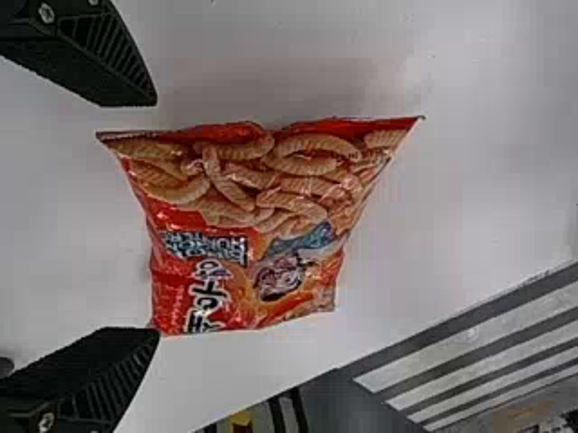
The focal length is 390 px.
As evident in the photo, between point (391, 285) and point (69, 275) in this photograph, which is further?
point (391, 285)

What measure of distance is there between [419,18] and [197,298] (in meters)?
0.231

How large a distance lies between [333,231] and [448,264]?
0.231 metres

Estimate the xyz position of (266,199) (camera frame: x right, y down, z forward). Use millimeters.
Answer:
(-12, -9, 210)

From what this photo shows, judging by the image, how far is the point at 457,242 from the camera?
0.406m

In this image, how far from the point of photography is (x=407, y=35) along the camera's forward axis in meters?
0.226

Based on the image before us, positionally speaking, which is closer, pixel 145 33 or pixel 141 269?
pixel 145 33

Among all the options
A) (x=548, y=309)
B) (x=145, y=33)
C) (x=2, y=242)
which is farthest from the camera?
(x=548, y=309)

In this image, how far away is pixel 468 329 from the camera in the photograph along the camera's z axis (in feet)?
9.142

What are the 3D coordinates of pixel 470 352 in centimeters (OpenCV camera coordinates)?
(151.7, 114.1, 321.3)

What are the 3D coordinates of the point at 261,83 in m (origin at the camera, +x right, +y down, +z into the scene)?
(-0.016, -0.077, 0.228)

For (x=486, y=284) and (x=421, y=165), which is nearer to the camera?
(x=421, y=165)

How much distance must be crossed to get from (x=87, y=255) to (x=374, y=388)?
3.434 m

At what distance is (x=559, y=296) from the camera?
2.763m

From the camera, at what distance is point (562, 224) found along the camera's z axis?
1.414 ft

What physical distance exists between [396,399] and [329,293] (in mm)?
3903

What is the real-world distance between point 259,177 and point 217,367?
35.1 centimetres

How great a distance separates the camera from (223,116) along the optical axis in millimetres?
238

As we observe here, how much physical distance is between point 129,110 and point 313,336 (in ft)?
1.166

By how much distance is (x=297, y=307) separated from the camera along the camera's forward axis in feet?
1.078

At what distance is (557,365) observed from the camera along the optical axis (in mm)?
4396

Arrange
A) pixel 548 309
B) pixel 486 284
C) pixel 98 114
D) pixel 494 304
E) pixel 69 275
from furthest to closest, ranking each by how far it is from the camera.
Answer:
pixel 548 309 → pixel 494 304 → pixel 486 284 → pixel 69 275 → pixel 98 114

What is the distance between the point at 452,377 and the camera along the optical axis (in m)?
3.637
